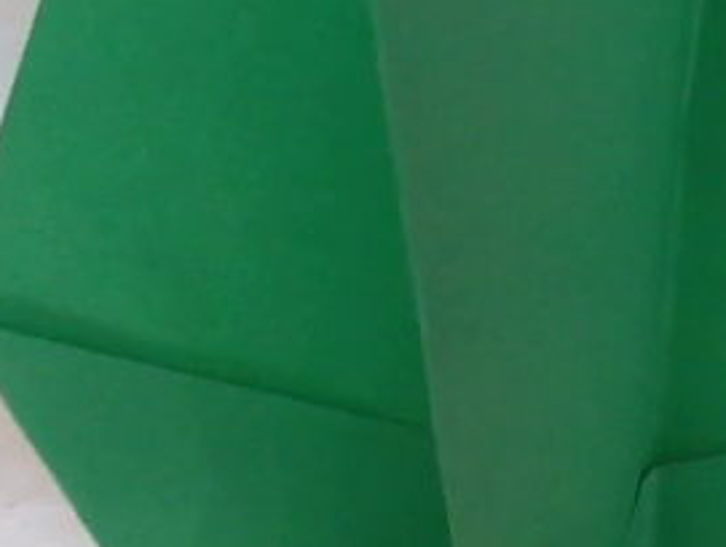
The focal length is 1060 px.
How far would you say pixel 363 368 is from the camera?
9.0 centimetres

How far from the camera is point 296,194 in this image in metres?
0.090

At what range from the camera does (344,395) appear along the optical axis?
0.090m

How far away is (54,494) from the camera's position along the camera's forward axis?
0.110m

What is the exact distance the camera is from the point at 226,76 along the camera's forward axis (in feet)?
0.296

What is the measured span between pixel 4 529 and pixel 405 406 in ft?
0.155

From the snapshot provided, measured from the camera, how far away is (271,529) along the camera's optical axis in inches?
3.64

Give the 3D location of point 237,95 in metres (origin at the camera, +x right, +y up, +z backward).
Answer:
(-0.010, 0.014, -0.090)

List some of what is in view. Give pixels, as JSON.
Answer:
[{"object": "plane", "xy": [574, 250]}]

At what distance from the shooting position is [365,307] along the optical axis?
0.090 m

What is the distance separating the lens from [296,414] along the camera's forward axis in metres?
0.091

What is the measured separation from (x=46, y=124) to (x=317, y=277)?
0.025 metres

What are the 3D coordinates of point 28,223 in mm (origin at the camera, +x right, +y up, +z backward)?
(-27, 4, -92)
